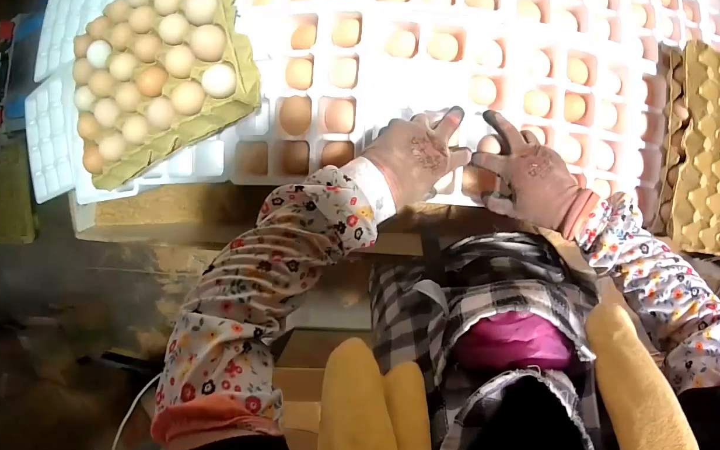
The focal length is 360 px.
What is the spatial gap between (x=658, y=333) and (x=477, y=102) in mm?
362

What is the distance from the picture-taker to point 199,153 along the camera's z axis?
46.6 centimetres

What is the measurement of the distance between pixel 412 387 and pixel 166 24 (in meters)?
0.455

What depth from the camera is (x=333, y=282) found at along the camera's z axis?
1.554m

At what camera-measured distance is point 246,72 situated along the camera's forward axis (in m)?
0.401

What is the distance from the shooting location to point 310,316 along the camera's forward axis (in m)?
1.354

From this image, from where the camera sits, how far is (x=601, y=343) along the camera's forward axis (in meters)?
0.203

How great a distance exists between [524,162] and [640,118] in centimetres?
25.2

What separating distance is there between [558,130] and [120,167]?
588 mm

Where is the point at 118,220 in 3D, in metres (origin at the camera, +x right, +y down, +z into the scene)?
(-0.544, -0.020, 0.670)

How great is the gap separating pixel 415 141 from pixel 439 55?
0.542ft

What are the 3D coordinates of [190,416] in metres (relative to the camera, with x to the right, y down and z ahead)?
(-0.103, 0.108, 0.171)

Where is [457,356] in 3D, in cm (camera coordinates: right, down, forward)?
(7.1, 9.7, 24.6)

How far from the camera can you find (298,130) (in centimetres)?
44.4

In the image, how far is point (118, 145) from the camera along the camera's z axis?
1.245 ft

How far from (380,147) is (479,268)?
181 millimetres

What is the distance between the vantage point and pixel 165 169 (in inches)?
18.83

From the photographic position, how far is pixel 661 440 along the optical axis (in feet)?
0.368
